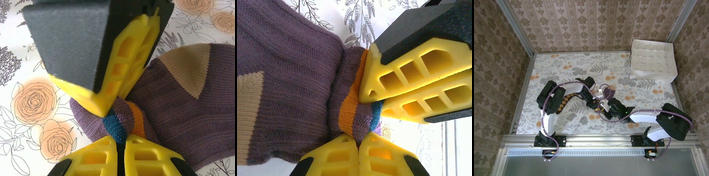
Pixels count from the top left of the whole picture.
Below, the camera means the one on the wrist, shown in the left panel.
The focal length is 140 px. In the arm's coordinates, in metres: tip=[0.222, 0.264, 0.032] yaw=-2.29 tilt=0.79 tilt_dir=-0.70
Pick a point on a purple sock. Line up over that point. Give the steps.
Purple sock: at (191, 99)
Spot straight below the gripper: (120, 142)
Error right in the image ≈ 0.052 m
Error up in the image ≈ 0.028 m
Image right, in the arm's axes = (cos(yaw), sin(yaw)) = (cos(-2.29), sin(-2.29)) = (-0.659, -0.752)
Image up, in the arm's axes = (-sin(yaw), cos(yaw)) = (0.752, -0.659)
Move = error right * image right + error up * image up = 0.052 * (-0.659, -0.752) + 0.028 * (0.752, -0.659) = (-0.013, -0.058) m
Goal = tip + move = (0.222, 0.264) + (-0.013, -0.058) = (0.209, 0.206) m
Distance to move = sqrt((-0.013)^2 + (-0.058)^2) = 0.059 m
Already lined up (within 0.02 m)? 0.059 >= 0.02, so no
